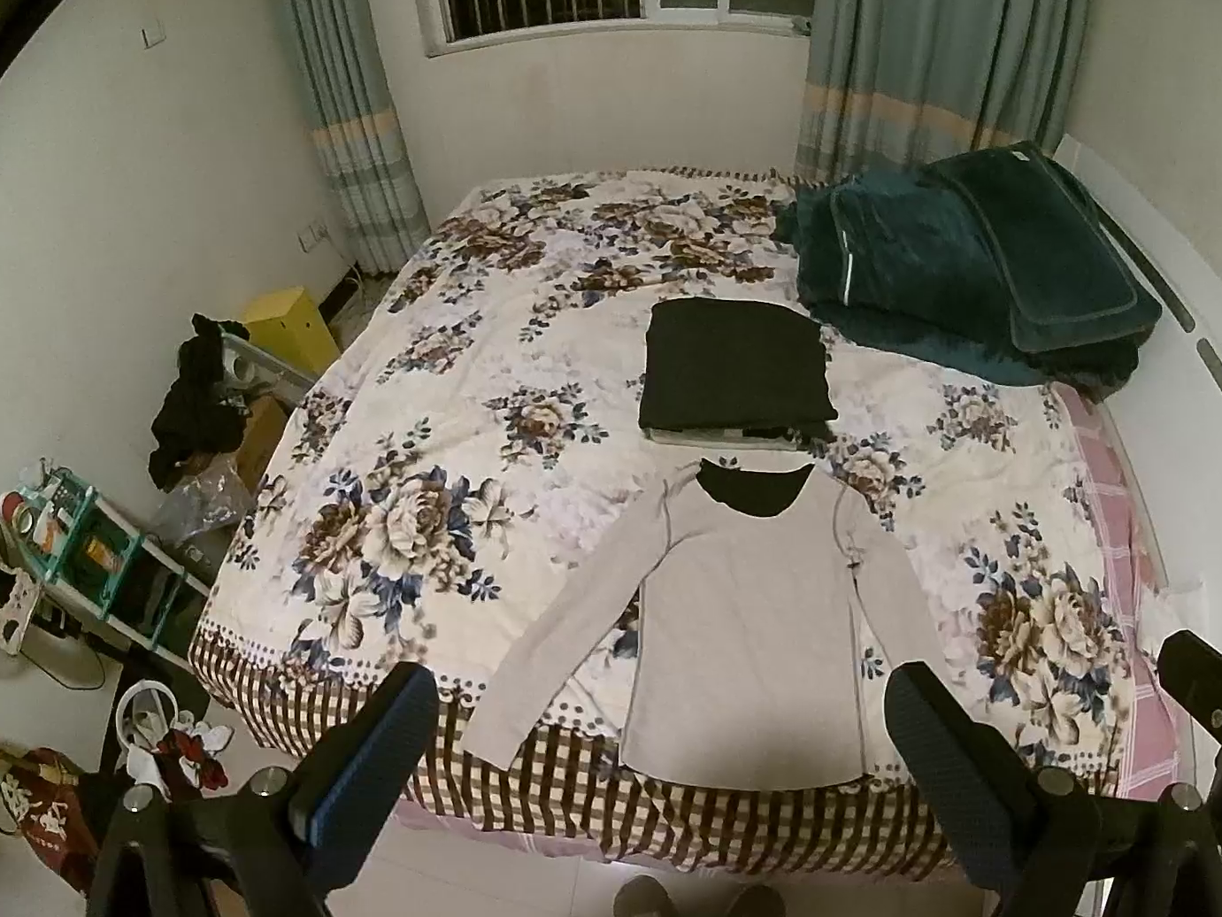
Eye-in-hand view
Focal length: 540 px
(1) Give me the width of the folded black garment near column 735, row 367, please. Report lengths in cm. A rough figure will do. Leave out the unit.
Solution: 28
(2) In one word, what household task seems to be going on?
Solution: Folding
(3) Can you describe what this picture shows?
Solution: A light long-sleeved shirt lies spread out on a floral-covered bed near a stack of folded clothes and a pile of dark teal blankets, with dark gripper parts in the foreground.
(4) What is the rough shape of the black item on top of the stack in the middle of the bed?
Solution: Roughly rectangular
